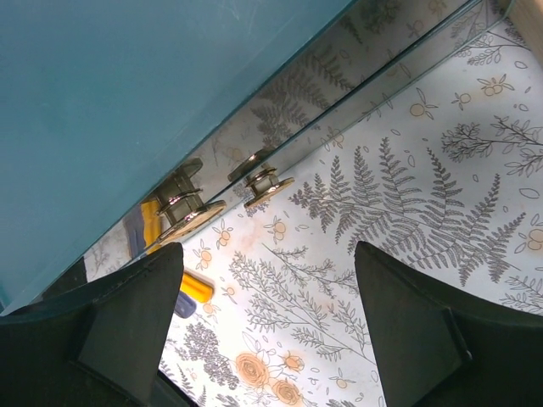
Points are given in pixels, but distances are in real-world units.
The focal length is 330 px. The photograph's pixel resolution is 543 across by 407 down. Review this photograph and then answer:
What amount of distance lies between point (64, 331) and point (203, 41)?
8.1 centimetres

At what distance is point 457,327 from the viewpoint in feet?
0.220

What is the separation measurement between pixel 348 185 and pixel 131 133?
6.71 inches

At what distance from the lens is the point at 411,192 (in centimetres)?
23.0

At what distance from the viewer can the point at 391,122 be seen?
0.226 meters

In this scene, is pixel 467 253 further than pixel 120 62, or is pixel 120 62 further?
pixel 467 253

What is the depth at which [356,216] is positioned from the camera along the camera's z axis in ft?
0.829

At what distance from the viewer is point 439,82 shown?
0.207m

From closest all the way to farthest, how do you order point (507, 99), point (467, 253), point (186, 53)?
point (186, 53)
point (507, 99)
point (467, 253)

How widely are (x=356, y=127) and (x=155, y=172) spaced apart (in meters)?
0.164

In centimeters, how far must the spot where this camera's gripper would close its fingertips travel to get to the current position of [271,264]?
15.5

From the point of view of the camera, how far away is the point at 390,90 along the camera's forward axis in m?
0.197

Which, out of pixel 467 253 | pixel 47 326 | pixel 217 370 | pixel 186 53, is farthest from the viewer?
pixel 217 370

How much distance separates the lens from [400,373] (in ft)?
0.321

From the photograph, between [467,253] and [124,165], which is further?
[467,253]

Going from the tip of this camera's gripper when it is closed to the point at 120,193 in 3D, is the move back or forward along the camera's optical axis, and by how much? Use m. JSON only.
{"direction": "back", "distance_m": 0.019}

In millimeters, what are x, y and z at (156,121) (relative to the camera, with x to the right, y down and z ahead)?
(-38, -29, 111)

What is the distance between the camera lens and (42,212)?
0.163m

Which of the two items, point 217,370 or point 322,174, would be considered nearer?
point 322,174

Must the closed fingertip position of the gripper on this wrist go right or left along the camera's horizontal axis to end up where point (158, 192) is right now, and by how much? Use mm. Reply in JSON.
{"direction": "left", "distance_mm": 42}

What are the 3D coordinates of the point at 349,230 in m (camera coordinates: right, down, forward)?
(0.060, 0.018, 0.258)

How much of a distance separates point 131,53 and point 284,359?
293mm

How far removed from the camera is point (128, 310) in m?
0.093

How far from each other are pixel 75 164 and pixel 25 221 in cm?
6.2

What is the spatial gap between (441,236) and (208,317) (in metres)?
0.246

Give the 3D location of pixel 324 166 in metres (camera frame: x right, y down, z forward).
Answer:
(0.040, -0.031, 0.256)

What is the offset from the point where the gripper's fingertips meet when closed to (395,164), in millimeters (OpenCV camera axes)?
(87, -49, 81)
